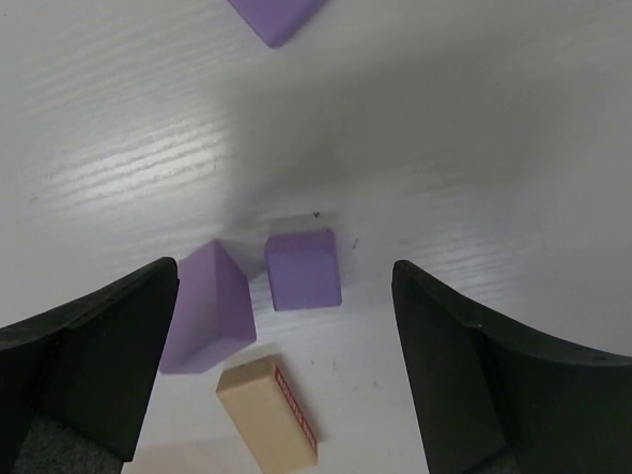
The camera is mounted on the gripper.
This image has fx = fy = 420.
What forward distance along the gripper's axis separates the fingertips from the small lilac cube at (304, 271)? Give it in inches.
0.5
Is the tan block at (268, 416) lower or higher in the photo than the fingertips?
lower
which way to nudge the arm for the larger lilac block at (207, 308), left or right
left
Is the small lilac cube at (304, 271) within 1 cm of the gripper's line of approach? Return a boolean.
false
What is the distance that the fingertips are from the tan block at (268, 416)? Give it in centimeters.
9.1
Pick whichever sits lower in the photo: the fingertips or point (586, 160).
the fingertips
